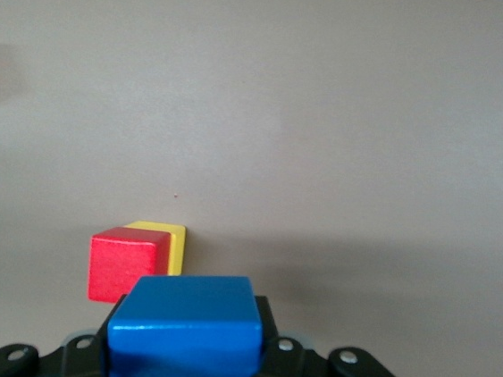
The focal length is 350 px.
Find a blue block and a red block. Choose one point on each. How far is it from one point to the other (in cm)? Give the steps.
Blue block: pixel (186, 334), depth ≈ 12.1 cm
Red block: pixel (124, 254), depth ≈ 24.6 cm
Gap across the image ≈ 5.6 cm
Depth gap = 24.6 - 12.1 = 12.5 cm
Total distance = √(gap across the image² + depth gap²) = √(5.6² + 12.5²) = 13.7 cm
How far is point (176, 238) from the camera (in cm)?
30.3
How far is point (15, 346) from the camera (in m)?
0.110
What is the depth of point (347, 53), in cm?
32.3
